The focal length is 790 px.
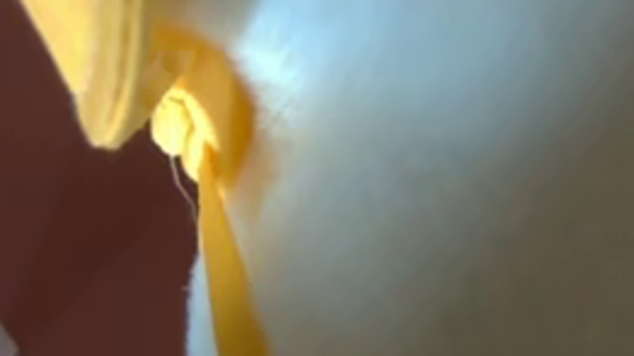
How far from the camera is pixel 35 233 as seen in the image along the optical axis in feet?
0.673

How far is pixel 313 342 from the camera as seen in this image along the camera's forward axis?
73 mm

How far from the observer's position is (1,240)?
0.650 feet

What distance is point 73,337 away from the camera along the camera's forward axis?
20.9 cm

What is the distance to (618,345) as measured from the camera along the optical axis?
7.0 centimetres

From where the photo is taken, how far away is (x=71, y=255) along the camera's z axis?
0.214 metres

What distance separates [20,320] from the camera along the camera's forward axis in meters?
0.208
